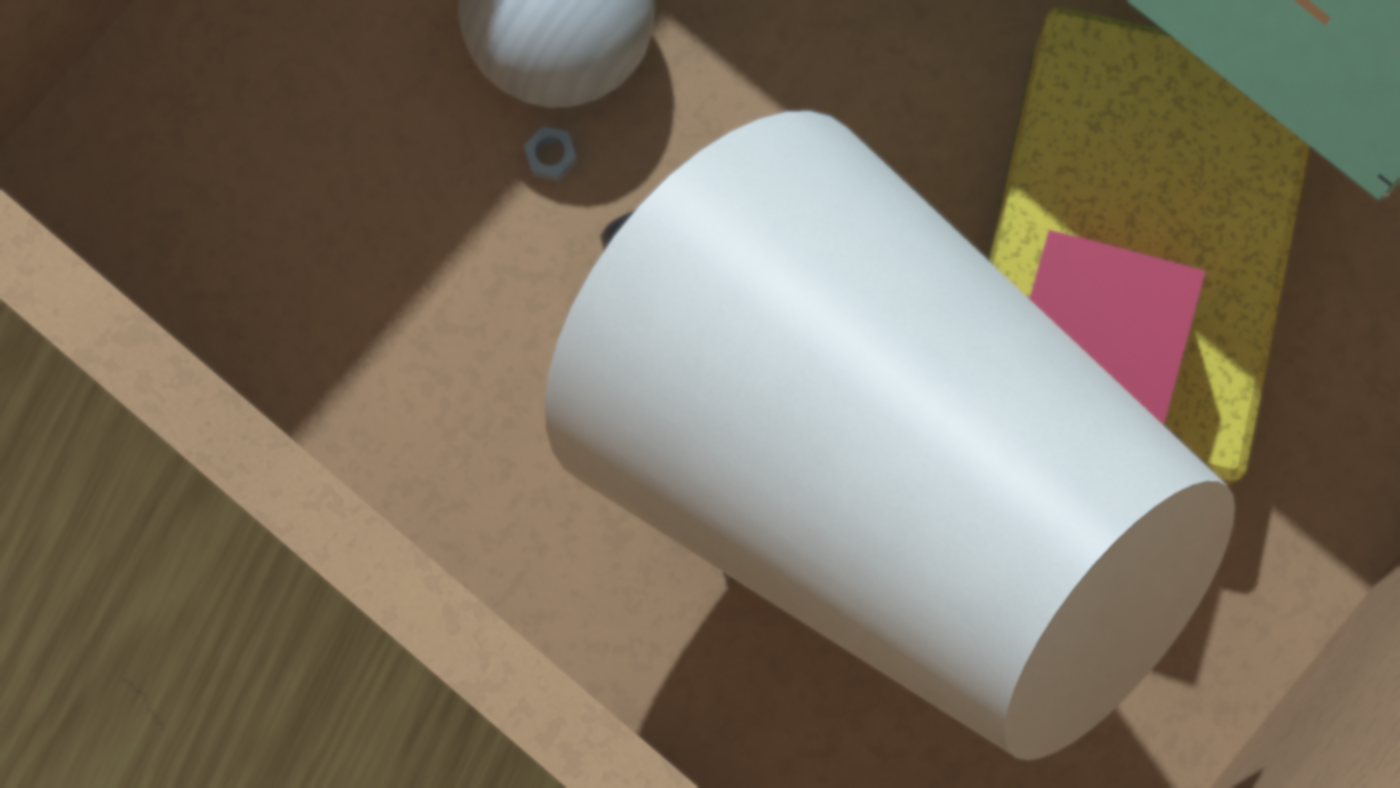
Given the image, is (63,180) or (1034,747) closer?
(1034,747)

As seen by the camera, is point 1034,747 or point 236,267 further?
point 236,267

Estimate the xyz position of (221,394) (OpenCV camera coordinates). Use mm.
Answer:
(-68, 0, 376)

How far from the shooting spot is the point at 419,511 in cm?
54.1

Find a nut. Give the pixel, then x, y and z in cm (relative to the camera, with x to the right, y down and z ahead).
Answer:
(546, 138), at (-3.2, -5.3, 55.0)

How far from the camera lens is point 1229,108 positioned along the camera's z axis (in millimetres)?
523

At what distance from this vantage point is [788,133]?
458 mm

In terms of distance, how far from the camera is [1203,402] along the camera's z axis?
51.3 cm

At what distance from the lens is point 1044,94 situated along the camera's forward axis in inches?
20.62

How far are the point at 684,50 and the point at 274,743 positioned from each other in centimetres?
16.7

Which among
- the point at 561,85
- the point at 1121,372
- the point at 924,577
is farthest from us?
the point at 561,85

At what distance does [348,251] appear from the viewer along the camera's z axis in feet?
1.805

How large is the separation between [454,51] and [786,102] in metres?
0.071

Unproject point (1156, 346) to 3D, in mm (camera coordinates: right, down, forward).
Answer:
(84, -9, 483)

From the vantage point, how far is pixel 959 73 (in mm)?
555

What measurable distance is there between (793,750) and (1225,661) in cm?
8.9

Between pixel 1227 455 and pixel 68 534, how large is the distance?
23.5cm

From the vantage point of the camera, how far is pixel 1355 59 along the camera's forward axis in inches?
17.47
